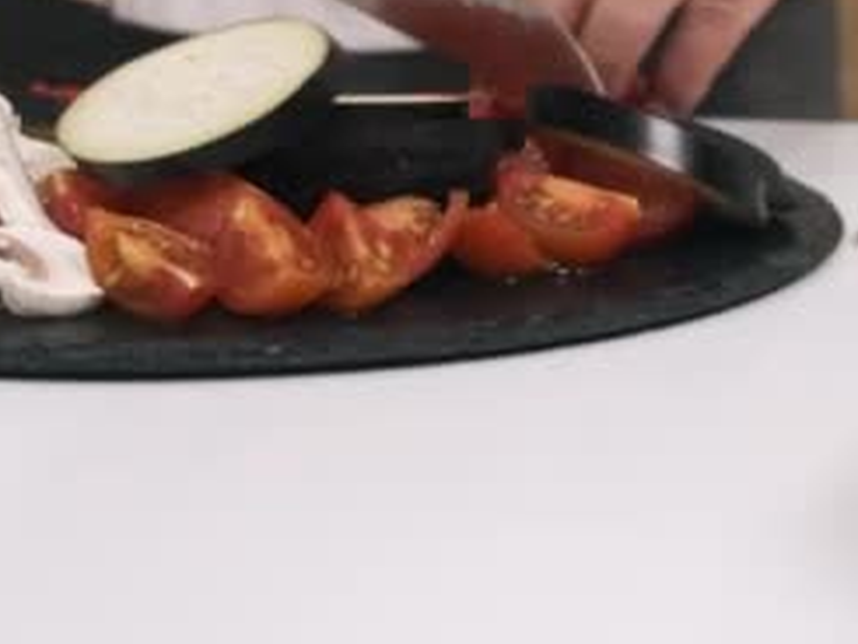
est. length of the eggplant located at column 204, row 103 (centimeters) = 8.9
